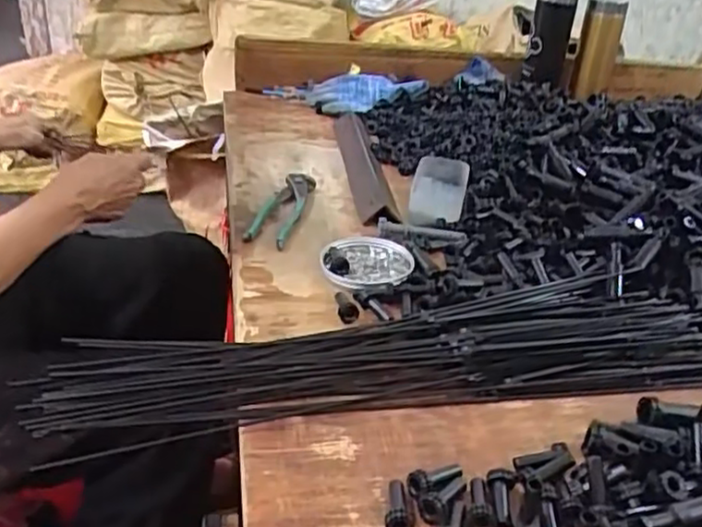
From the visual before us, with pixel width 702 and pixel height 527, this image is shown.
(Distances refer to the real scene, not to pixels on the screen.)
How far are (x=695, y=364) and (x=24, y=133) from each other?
0.970 metres

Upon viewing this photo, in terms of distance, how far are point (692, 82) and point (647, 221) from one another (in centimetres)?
65.1

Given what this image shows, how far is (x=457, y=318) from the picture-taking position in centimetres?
59.6

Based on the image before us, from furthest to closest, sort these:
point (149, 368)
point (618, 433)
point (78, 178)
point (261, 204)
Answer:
1. point (261, 204)
2. point (78, 178)
3. point (149, 368)
4. point (618, 433)

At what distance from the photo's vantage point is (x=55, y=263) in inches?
34.87

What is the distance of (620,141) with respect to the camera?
0.931 meters

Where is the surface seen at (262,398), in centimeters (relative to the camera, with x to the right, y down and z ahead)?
(-6.4, 9.9, 51.1)

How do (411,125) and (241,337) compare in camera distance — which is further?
(411,125)

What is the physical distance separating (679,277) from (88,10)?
6.684 feet

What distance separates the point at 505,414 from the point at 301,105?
0.692m

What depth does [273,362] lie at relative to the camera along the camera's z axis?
0.540 metres

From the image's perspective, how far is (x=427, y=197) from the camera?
2.821 ft

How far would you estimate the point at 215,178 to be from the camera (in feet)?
4.016

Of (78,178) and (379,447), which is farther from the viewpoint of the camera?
(78,178)

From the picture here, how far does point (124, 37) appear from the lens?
2111 millimetres

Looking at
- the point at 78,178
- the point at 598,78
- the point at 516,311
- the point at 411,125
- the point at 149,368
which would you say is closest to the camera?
the point at 149,368

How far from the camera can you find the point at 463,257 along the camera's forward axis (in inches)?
27.57

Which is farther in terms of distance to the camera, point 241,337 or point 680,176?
point 680,176

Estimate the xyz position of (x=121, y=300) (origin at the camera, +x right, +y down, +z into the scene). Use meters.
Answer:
(-0.289, 0.046, 0.887)

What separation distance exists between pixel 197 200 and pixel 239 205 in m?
0.533

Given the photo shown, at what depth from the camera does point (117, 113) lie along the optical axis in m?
2.258

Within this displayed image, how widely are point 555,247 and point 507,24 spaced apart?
4.992 feet

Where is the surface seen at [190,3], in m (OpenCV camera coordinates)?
(-0.482, -0.783, 2.113)
